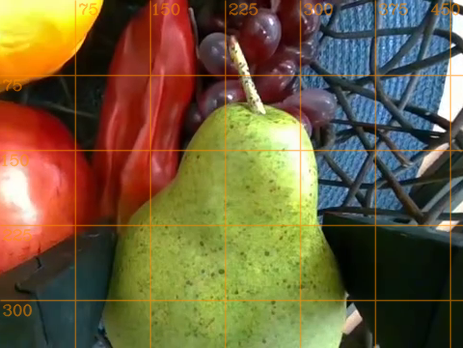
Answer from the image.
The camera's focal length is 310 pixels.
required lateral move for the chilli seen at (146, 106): left
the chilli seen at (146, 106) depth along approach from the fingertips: 2 cm
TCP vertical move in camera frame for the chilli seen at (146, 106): up
